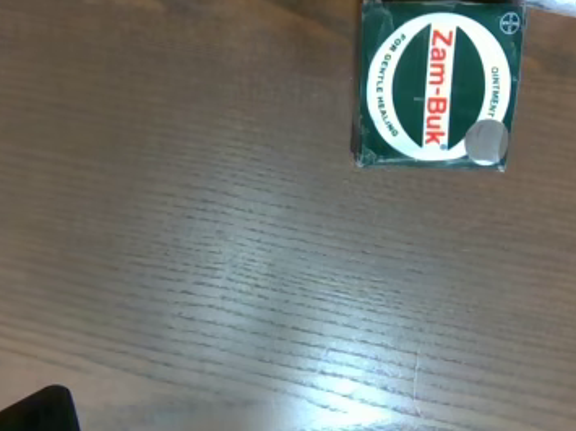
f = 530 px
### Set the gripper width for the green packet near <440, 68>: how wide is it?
5.9 centimetres

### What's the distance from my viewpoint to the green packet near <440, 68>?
20.0 centimetres

